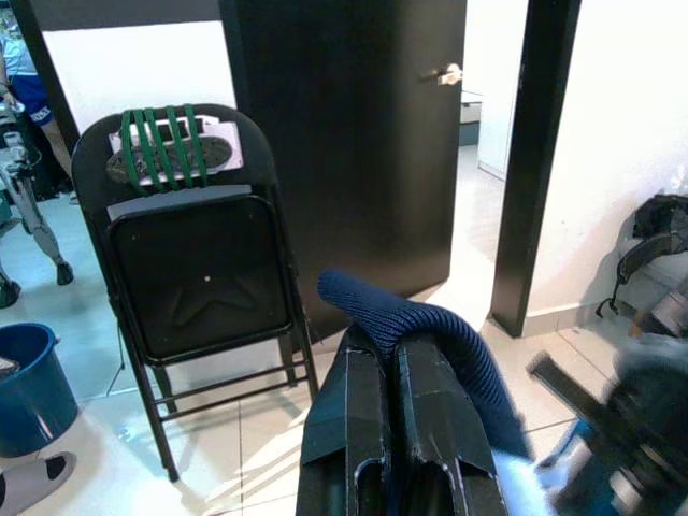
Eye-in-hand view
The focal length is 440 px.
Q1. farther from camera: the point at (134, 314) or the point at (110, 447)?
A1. The point at (110, 447).

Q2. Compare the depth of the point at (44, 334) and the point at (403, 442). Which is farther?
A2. The point at (44, 334).

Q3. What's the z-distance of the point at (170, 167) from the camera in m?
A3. 0.881 meters.

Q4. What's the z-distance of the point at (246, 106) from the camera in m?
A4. 0.955 meters.

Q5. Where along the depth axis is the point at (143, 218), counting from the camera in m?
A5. 0.890 meters.

